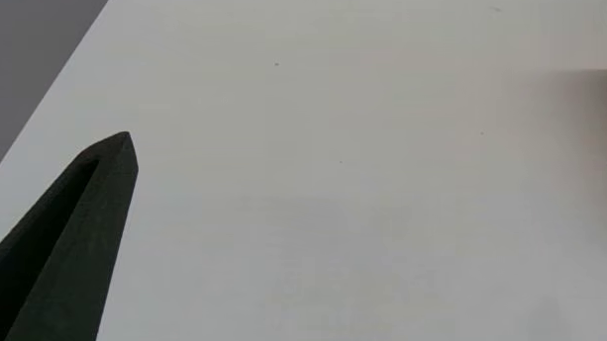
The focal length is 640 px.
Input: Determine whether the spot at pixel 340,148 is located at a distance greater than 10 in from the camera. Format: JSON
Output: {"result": true}
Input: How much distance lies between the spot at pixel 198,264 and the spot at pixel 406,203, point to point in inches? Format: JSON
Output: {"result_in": 5.2}
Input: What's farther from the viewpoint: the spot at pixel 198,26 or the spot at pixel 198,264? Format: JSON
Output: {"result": "spot at pixel 198,26"}
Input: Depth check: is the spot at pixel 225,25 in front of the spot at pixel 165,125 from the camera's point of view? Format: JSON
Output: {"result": false}
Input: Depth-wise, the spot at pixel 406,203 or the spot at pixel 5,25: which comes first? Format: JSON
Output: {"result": "spot at pixel 406,203"}
